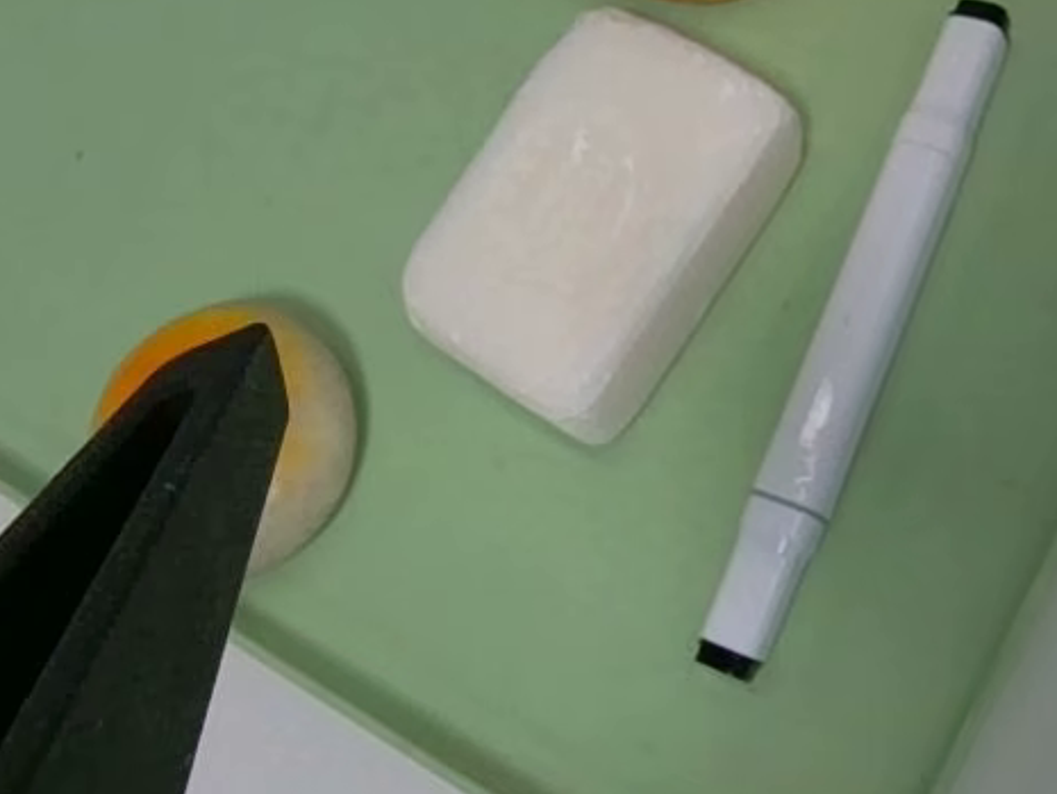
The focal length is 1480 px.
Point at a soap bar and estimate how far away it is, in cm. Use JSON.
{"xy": [617, 194], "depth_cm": 31.8}
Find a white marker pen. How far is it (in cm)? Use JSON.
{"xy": [878, 280], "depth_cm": 30.7}
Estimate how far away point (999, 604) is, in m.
0.297
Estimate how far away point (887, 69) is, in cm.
33.5
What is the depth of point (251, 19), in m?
0.399
